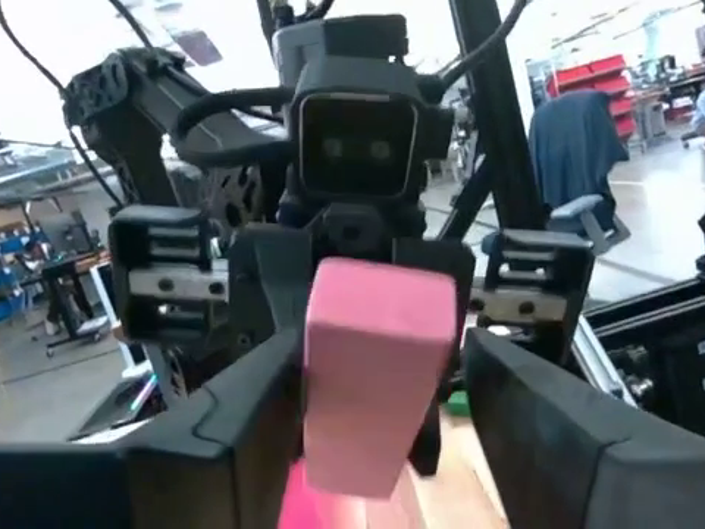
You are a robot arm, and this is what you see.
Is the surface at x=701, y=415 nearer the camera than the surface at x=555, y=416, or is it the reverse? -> surface at x=555, y=416
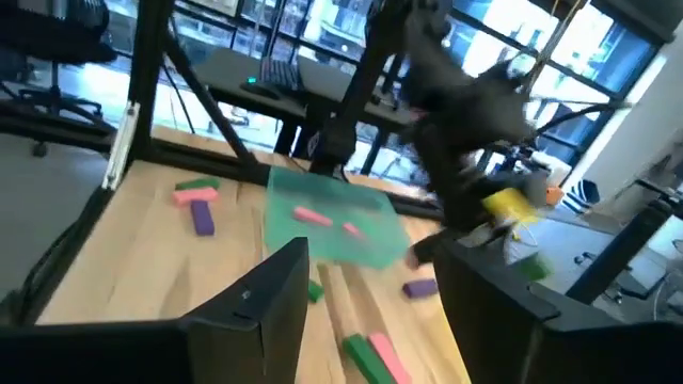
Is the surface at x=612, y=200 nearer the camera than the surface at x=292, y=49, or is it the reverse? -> surface at x=292, y=49
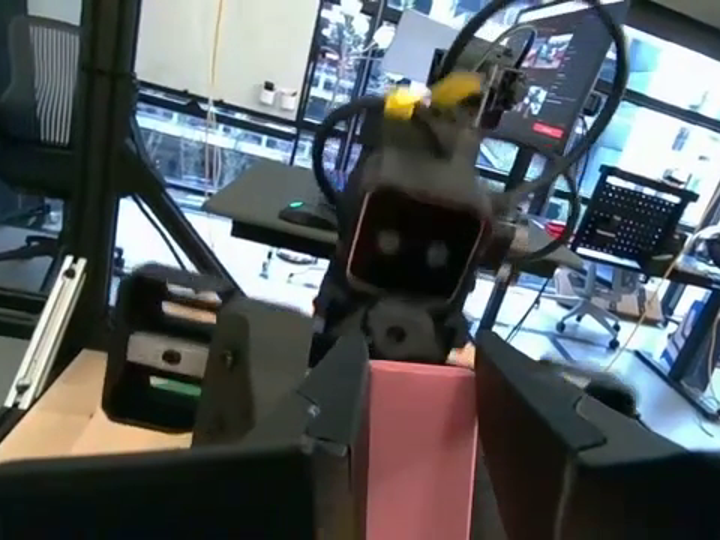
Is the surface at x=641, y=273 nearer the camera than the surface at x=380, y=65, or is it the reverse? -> surface at x=641, y=273
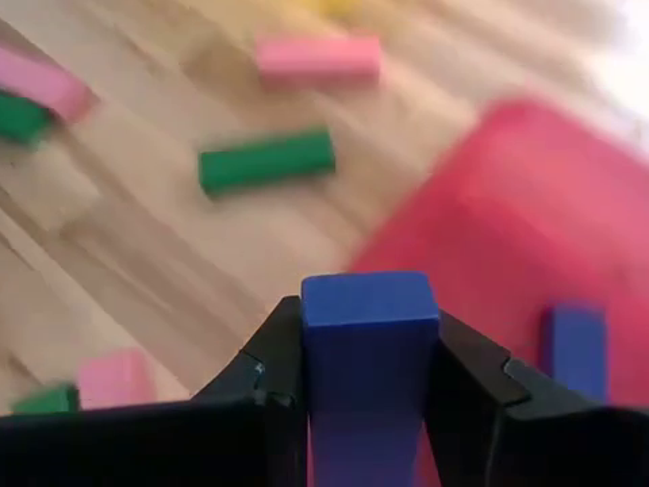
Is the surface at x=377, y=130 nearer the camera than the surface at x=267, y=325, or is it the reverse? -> surface at x=267, y=325
